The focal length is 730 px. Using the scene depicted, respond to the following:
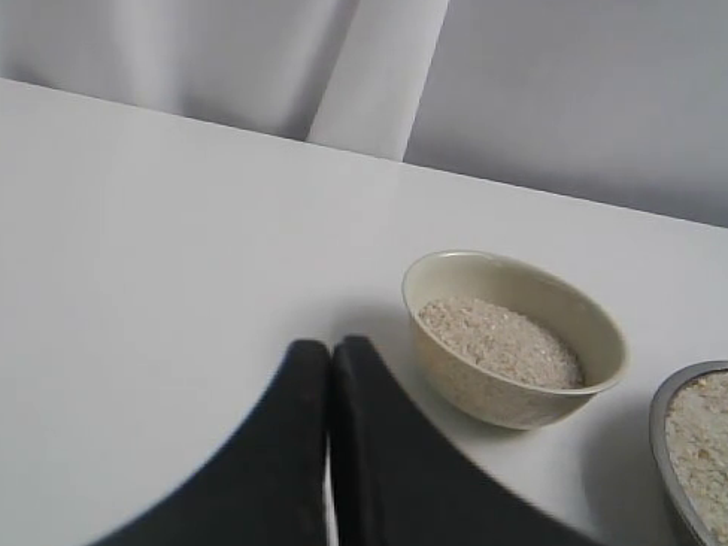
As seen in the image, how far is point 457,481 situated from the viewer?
0.255ft

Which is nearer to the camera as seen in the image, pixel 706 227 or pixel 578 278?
pixel 578 278

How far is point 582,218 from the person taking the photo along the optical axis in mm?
693

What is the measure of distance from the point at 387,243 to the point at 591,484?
23.1 cm

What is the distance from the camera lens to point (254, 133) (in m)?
0.688

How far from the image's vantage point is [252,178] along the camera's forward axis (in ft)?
1.965

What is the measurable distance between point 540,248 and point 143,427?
37.7 cm

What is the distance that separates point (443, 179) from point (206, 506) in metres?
0.639

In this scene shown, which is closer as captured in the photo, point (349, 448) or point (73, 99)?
point (349, 448)

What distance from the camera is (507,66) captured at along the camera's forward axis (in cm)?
67.6

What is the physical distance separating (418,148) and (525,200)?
0.116 metres

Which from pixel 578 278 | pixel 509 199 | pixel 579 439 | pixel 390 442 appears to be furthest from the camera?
pixel 509 199

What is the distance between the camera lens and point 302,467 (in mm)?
80

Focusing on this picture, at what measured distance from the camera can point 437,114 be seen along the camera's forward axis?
70.4 centimetres

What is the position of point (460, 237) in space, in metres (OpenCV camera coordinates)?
(0.078, -0.029, 0.599)

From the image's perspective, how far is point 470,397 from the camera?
38.3 cm

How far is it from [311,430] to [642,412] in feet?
1.343

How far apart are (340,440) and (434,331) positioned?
333 millimetres

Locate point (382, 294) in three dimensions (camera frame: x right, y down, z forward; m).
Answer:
(0.012, 0.014, 0.497)

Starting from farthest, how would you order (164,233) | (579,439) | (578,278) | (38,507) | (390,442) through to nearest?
(578,278)
(164,233)
(579,439)
(38,507)
(390,442)

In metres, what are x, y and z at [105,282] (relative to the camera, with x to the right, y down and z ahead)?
(-0.156, 0.006, 0.437)

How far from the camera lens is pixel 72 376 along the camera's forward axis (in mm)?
367

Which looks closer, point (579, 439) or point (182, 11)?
point (579, 439)
